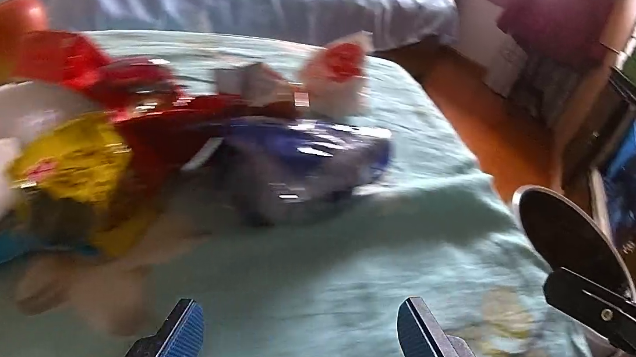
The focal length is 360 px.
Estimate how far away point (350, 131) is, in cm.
19.2
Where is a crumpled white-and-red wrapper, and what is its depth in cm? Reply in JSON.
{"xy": [338, 74], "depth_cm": 26.3}
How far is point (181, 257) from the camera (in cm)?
16.4
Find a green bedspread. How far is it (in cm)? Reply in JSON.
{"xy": [315, 271], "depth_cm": 17.7}
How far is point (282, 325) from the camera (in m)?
0.153
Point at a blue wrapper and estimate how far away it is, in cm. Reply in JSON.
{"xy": [309, 167], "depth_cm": 16.8}
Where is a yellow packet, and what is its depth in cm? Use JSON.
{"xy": [76, 172], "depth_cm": 12.8}
